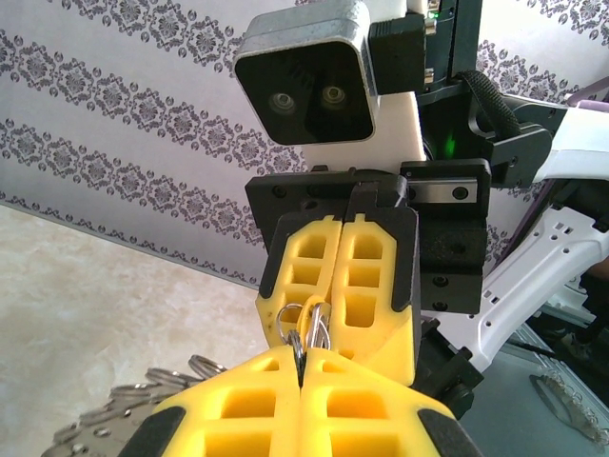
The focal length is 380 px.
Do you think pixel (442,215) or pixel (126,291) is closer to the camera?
pixel (442,215)
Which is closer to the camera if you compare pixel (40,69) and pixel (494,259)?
pixel (40,69)
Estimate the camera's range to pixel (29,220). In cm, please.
57.4 cm
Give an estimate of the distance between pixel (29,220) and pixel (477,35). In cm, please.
64.0 cm
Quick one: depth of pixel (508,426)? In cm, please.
57.3 cm
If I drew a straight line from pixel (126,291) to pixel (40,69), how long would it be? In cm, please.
39.4 cm
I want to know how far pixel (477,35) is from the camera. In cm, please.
20.3 cm
